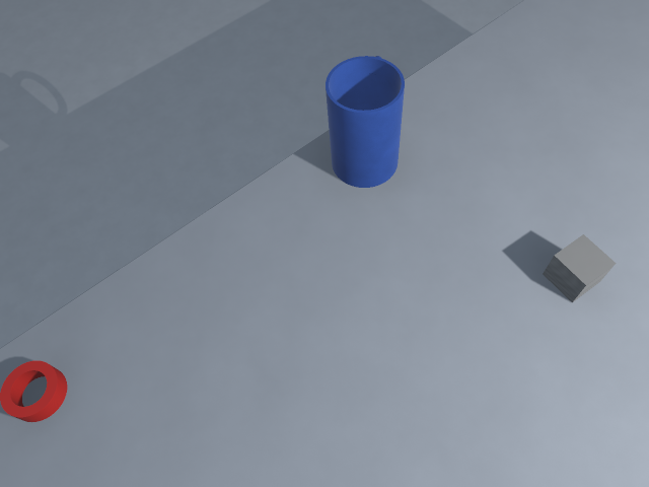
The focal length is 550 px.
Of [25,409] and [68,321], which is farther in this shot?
[68,321]

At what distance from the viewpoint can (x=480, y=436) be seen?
17.88 inches

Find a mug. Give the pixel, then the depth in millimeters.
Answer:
[364, 131], 511 millimeters

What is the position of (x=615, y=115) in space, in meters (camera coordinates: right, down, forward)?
(0.329, -0.145, 0.618)

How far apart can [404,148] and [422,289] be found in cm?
17.5

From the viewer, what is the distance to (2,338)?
1.47 metres

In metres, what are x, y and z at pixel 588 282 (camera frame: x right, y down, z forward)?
(0.231, 0.034, 0.477)

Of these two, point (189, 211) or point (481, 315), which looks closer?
point (481, 315)

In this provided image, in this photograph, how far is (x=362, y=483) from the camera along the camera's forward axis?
44.2 cm

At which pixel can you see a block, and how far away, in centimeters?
(578,268), 48.4 centimeters

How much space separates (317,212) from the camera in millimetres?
576

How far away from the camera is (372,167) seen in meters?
0.56

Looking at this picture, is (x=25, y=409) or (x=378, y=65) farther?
(x=378, y=65)

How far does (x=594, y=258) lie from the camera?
48.8 cm

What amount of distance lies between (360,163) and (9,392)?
385 millimetres

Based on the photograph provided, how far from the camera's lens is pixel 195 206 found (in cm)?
164.8

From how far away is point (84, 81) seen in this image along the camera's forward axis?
1954mm

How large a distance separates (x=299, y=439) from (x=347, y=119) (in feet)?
0.94

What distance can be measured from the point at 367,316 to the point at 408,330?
4.0 centimetres
